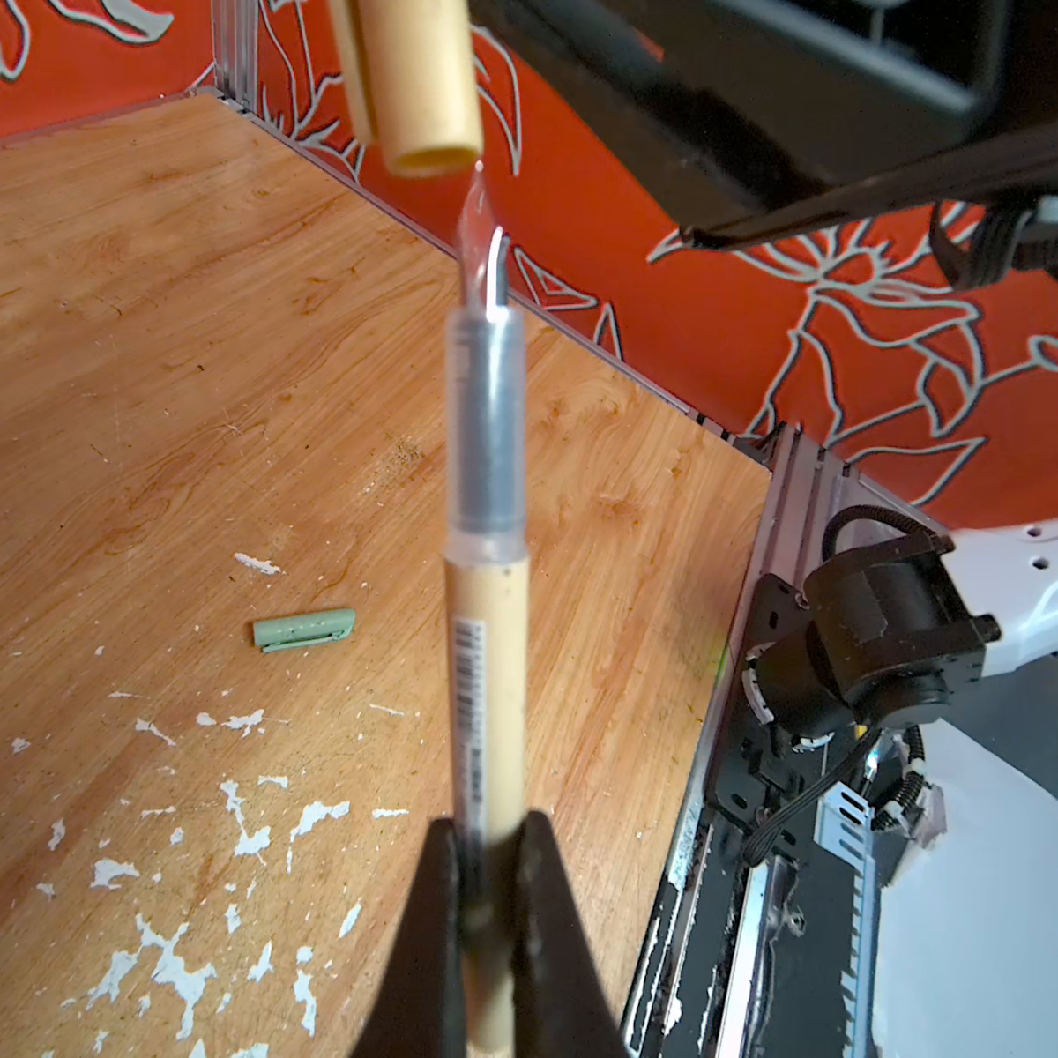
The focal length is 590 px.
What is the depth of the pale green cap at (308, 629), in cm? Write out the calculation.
Actual span ≈ 5.8 cm
Edge pixels: (252, 638), (355, 623)
Span in pixels = √((355 - 252)² + (638 - 623)²) = 104 px
Distance from the camera = focal length · actual span / span in pixels = 590 · 5.8 / 104 = 32.9 cm
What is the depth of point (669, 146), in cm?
9.8
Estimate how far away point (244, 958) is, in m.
0.264
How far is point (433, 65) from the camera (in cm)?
7.1
